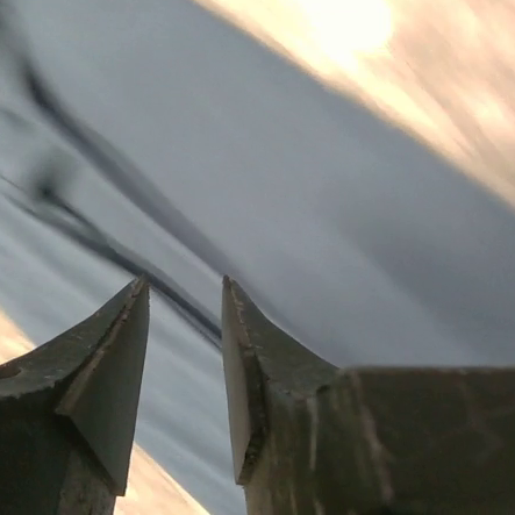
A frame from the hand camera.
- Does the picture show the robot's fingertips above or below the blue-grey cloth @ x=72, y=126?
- below
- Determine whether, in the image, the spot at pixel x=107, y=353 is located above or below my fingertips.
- below
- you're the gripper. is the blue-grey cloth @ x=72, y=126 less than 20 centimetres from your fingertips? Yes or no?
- yes
